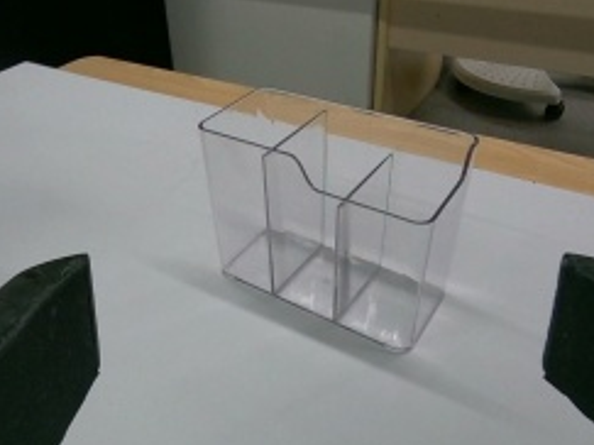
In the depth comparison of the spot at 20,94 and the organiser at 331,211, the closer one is the organiser at 331,211.
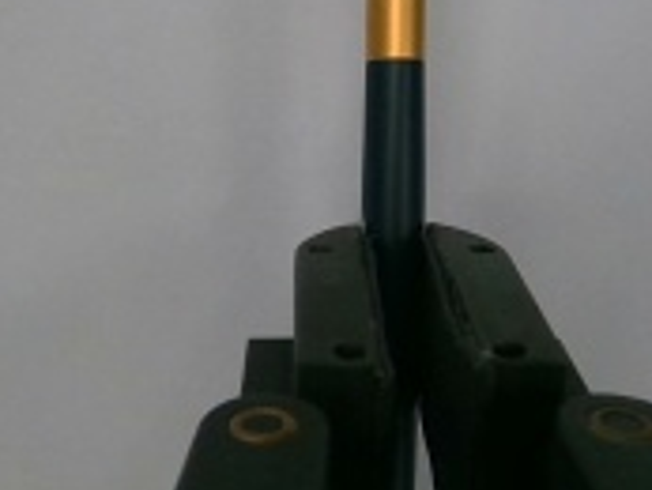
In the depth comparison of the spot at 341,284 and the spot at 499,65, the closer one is the spot at 341,284.
